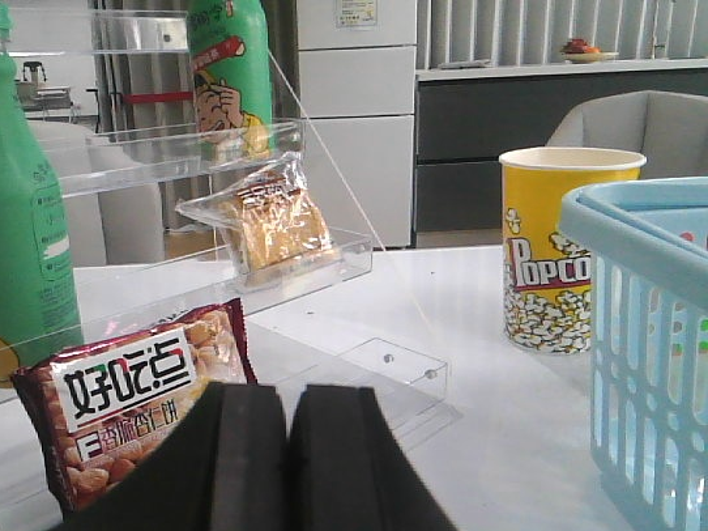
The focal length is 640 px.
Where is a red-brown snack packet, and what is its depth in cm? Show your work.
Position in the image: (102, 402)
Opposite edges: (39, 441), (251, 369)
Size in pixels = √((251 - 39)² + (441 - 369)²) = 224 px
Actual size ≈ 13.1 cm
Distance = focal length × actual size / size in pixels = 640 × 13.1 / 224 = 37.4 cm
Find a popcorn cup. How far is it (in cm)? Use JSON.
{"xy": [546, 267], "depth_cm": 57.2}
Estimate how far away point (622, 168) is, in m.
0.523
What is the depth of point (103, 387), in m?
0.347
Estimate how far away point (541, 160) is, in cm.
59.6
